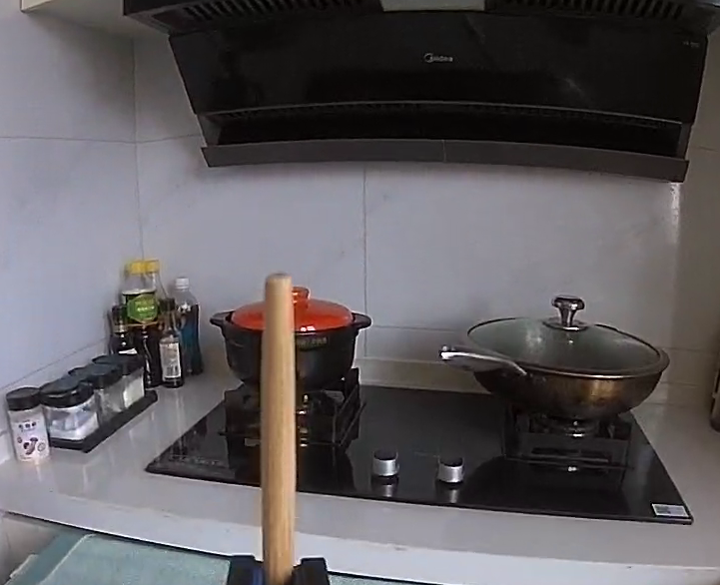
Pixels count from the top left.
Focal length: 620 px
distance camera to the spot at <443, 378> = 47.3 inches
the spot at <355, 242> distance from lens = 47.6 inches
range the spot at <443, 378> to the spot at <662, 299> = 18.7 inches
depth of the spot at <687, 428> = 39.1 inches
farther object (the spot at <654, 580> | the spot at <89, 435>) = the spot at <89, 435>
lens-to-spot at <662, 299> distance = 43.7 inches
